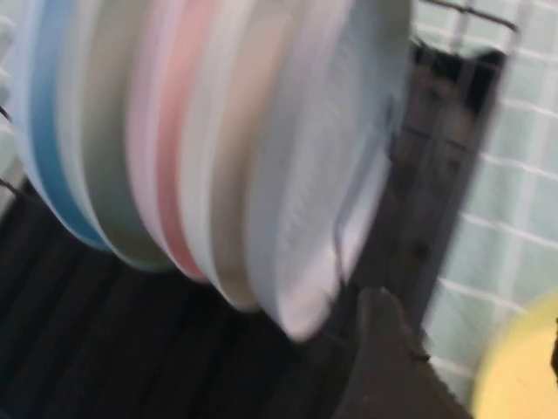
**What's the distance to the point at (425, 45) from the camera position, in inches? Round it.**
I'd estimate 16 inches.

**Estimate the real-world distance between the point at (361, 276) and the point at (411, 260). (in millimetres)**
It's about 33 millimetres.

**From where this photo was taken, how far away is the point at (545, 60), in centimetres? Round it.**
Depth: 39 centimetres.

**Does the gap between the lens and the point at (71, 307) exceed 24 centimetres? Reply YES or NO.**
YES

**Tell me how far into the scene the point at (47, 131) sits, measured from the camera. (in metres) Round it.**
Close to 0.21 metres.

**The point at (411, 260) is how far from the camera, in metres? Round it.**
It's about 0.34 metres away.

